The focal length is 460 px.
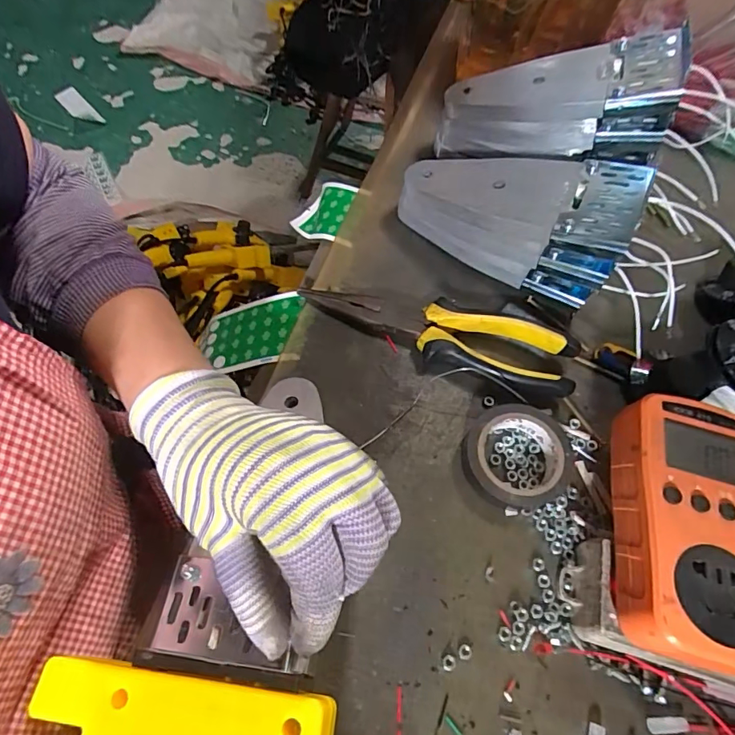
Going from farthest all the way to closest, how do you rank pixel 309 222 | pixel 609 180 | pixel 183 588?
1. pixel 309 222
2. pixel 609 180
3. pixel 183 588

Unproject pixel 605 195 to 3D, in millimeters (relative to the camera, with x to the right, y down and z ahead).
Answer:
(152, -109, 312)

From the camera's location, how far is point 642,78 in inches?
13.07

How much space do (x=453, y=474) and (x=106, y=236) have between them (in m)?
0.264

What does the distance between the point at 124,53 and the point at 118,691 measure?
1881 mm

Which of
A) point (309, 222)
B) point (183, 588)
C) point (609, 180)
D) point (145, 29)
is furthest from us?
point (145, 29)

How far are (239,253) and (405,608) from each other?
33.22 inches

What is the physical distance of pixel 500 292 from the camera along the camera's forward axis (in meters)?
0.360

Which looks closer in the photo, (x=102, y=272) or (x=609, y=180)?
(x=102, y=272)

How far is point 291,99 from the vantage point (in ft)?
5.200

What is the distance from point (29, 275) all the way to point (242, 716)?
0.258m

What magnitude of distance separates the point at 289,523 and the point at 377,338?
7.02 inches

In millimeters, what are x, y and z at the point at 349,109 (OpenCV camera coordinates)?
(-65, -860, 1591)

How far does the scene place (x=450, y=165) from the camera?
35.5cm

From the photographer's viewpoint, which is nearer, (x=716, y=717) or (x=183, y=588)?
(x=183, y=588)

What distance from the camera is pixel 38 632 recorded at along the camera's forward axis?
19.8 cm

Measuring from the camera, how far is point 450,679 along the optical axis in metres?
0.239

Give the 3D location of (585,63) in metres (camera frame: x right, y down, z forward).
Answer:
(0.157, -0.218, 0.354)

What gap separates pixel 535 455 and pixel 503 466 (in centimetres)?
2.3

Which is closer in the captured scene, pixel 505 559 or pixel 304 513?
pixel 304 513

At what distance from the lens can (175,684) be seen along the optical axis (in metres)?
0.187

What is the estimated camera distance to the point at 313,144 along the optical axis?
156.1 cm

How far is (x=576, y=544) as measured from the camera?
0.911ft
